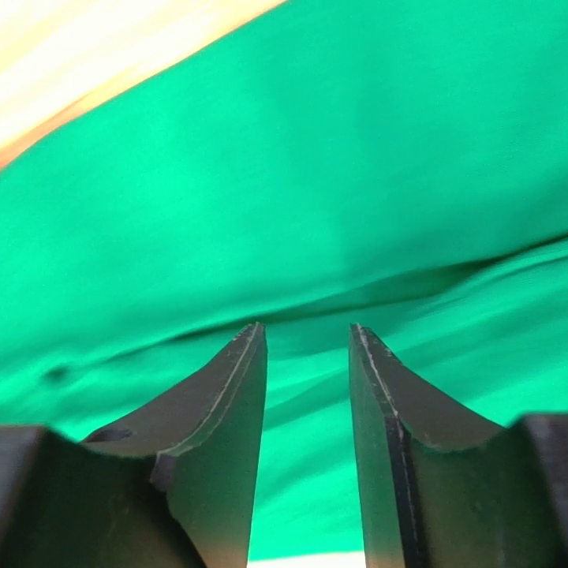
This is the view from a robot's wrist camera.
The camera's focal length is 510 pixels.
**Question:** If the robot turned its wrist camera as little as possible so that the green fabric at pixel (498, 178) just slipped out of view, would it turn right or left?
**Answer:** left

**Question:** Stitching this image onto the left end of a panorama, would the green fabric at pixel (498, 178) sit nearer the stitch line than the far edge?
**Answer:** yes

